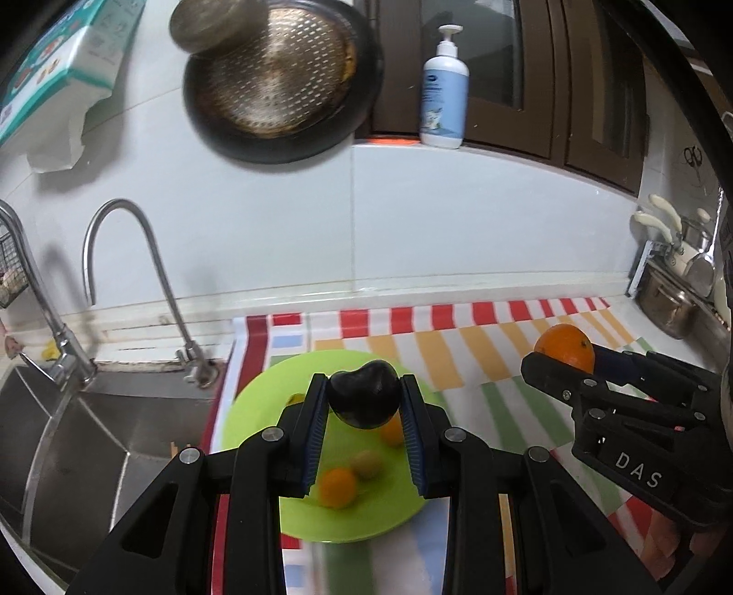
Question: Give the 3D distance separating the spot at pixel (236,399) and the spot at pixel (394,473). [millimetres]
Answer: 180 mm

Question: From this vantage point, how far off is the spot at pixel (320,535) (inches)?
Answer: 6.5 in

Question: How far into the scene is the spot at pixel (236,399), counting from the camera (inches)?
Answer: 10.7 in

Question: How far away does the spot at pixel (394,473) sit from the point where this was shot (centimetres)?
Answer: 22.3 cm

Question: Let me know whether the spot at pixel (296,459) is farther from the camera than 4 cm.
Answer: yes

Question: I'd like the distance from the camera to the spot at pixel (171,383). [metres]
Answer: 0.325 m

